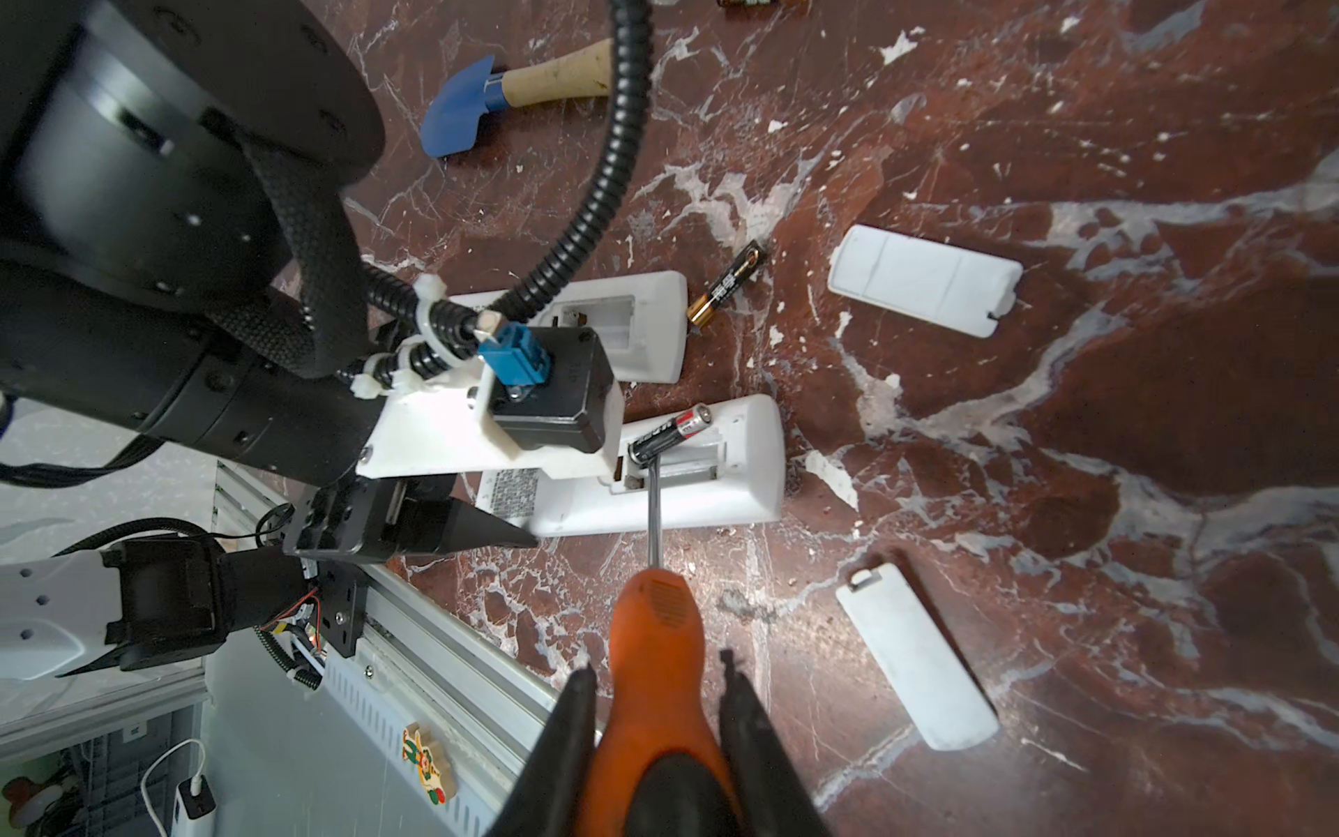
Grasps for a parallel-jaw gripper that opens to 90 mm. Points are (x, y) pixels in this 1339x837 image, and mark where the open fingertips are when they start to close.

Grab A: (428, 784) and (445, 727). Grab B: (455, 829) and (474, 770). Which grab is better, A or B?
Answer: A

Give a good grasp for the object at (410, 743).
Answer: [[425, 691], [447, 831]]

